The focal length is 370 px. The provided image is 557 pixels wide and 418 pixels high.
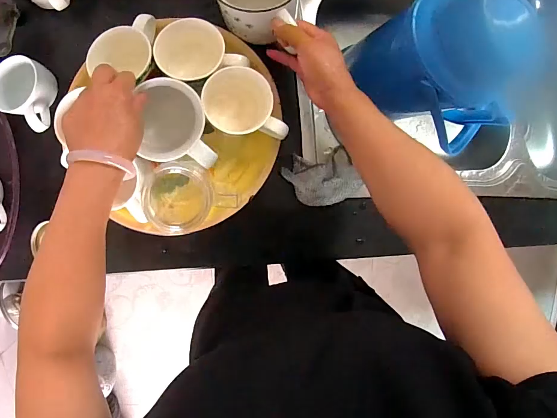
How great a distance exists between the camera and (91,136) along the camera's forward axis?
0.309 metres

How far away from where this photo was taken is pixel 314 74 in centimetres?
37.0

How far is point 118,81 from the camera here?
1.060 feet

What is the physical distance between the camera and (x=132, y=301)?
121.2 centimetres

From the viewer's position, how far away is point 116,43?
373mm

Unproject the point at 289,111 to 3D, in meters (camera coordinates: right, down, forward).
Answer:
(0.019, -0.135, 0.499)

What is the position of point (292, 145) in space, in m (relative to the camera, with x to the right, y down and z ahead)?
(0.021, -0.088, 0.506)

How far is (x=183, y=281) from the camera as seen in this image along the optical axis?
4.064 ft

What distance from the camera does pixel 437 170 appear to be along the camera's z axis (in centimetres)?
31.9

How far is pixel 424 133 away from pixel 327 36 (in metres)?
0.374

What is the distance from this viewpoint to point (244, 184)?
49.2 cm

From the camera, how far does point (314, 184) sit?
1.576 ft

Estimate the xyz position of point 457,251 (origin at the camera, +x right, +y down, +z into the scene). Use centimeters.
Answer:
(15.2, 3.0, 28.3)
